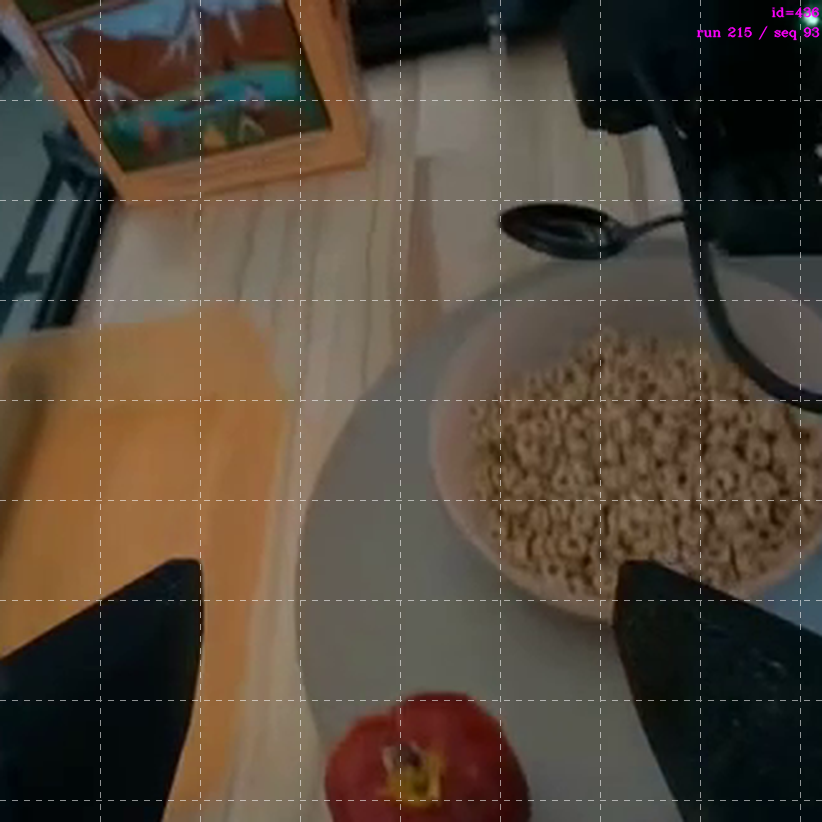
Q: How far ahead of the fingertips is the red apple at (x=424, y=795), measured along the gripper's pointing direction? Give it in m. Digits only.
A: 0.118
